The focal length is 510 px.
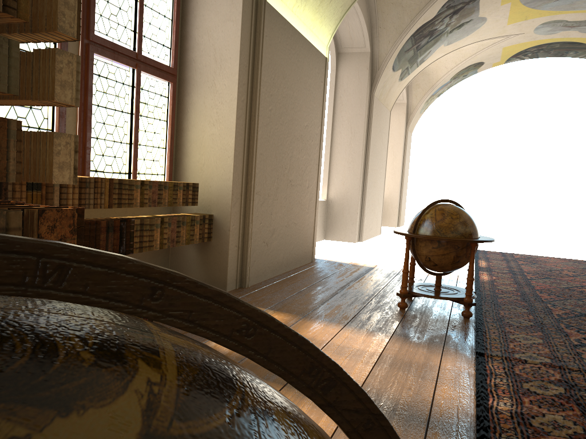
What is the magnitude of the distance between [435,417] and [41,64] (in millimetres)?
3179

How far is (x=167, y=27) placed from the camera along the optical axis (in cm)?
652

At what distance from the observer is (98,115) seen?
18.0 ft

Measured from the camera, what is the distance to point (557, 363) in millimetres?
4637

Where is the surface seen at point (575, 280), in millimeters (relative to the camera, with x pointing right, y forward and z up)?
(5408, 9717, -984)

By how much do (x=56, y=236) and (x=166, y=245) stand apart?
3.17 meters

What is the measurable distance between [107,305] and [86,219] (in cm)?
472

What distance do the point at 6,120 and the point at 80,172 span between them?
10.1 ft

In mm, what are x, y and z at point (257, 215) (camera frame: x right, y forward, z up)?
(-517, 7331, 209)

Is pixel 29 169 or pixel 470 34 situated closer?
pixel 29 169

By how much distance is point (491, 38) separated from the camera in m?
17.6

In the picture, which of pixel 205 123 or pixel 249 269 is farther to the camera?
pixel 249 269

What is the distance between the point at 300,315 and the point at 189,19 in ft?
13.7

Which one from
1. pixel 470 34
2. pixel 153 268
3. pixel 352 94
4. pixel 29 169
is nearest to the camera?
pixel 153 268

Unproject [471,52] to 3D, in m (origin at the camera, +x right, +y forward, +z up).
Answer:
(6.68, 19.02, 6.63)

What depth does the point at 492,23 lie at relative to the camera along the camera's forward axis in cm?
1616

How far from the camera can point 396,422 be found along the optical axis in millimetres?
3298

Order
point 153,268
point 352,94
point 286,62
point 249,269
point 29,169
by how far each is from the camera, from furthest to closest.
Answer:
point 352,94 > point 286,62 > point 249,269 > point 29,169 > point 153,268

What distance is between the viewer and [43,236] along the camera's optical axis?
2570 millimetres

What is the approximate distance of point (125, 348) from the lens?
350 mm

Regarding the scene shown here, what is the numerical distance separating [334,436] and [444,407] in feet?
3.20

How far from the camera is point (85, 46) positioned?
17.0 ft

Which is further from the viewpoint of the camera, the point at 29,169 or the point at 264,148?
the point at 264,148
